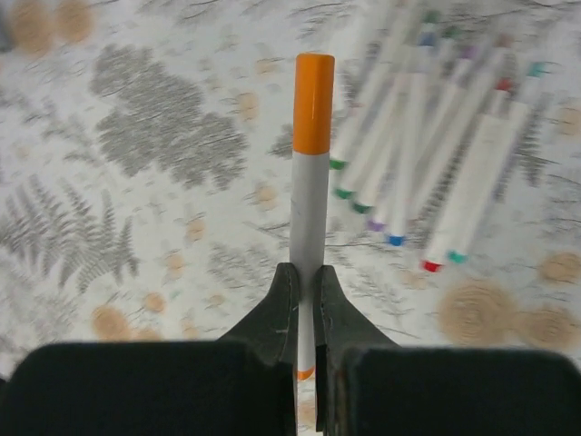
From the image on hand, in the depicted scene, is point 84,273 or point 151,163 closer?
point 151,163

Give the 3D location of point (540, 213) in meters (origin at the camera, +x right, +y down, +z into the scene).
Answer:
(0.139, -0.002, 0.210)

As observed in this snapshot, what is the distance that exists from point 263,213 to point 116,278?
0.480ft

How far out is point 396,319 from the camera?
25.4 centimetres

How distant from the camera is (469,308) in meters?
0.24

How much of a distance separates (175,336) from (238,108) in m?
0.19

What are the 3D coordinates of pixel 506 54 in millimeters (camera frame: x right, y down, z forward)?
(112, -85, 198)

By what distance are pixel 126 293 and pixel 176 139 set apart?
138mm

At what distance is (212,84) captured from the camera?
258 mm

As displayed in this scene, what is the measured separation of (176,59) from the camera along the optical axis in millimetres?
262

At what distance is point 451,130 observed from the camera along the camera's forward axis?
0.21 m

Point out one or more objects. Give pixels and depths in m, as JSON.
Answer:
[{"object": "pen", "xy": [309, 209], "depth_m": 0.132}]

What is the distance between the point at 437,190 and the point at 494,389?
21.0 centimetres

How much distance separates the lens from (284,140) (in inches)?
9.86

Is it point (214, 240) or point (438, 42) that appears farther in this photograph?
point (214, 240)

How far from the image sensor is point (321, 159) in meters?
0.13

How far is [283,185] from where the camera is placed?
0.26 metres

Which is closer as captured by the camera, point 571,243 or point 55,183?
point 571,243
